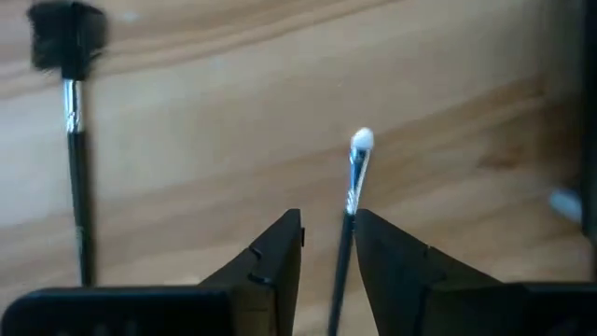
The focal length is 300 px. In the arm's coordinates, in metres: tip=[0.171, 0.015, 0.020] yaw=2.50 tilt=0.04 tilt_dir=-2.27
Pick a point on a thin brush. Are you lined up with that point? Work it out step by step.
Thin brush: at (361, 141)
Spot straight below the gripper: (326, 183)
Error right in the image ≈ 0.015 m
Error up in the image ≈ 0.020 m
Image right, in the arm's axes = (cos(yaw), sin(yaw)) = (cos(2.50), sin(2.50)) = (-0.801, 0.598)
Image up, in the arm's axes = (-sin(yaw), cos(yaw)) = (-0.598, -0.801)
Move = error right · image right + error up · image up = 0.015 · (-0.801, 0.598) + 0.020 · (-0.598, -0.801) = (-0.024, -0.007) m
Target = tip + move = (0.171, 0.015) + (-0.024, -0.007) = (0.147, 0.008) m
Length of the move = √((-0.024)² + (-0.007)²) = 0.025 m
Lined up (within 0.02 m)? 0.025 ≥ 0.02, so no
